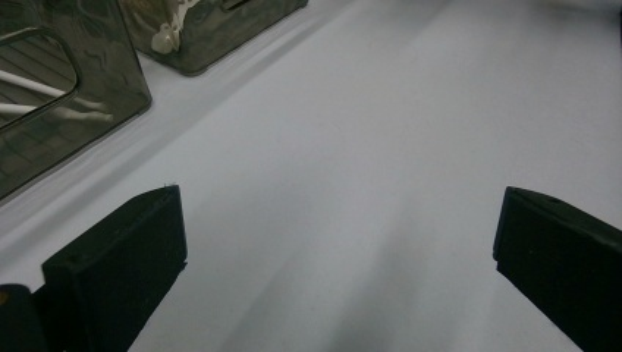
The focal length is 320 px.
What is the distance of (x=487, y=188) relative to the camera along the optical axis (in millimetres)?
175

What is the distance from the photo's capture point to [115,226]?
6.4cm

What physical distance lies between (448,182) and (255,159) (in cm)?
10.7

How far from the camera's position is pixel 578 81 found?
247mm

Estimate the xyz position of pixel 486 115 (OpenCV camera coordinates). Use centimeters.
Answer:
(11.8, -4.1, 21.3)

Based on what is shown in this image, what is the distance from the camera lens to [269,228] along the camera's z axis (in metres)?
0.15

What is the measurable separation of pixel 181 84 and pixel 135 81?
0.115 ft

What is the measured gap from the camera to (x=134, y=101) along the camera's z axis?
0.18 meters

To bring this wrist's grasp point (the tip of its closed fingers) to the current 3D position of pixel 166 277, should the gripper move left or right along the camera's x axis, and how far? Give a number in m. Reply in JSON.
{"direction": "left", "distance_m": 0.044}

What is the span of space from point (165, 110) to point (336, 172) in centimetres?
11.1

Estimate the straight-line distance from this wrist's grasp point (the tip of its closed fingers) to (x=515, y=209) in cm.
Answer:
5.4

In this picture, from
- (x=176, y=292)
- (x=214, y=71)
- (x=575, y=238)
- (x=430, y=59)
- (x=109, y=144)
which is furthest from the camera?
(x=430, y=59)

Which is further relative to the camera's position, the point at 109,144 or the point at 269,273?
the point at 109,144

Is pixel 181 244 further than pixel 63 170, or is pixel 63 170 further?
pixel 63 170

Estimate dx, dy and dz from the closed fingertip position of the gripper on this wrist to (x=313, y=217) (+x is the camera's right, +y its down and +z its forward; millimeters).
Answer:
(-9, 13, 42)

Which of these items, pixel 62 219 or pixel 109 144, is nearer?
pixel 62 219

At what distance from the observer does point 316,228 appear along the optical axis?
153mm

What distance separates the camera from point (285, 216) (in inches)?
6.12

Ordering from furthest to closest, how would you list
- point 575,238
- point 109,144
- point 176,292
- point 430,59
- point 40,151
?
1. point 430,59
2. point 109,144
3. point 40,151
4. point 176,292
5. point 575,238

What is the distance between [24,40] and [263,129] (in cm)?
11.0

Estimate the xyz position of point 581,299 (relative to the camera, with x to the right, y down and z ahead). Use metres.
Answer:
(0.055, 0.025, 0.065)

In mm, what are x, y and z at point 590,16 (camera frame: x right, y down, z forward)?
(282, -161, 320)

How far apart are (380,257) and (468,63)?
18.9cm

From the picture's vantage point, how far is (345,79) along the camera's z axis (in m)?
0.23

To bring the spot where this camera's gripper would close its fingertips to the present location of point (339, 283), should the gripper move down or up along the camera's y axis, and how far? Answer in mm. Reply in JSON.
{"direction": "down", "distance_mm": 39}

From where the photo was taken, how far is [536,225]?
0.07 meters

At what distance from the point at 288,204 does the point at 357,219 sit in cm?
3.5
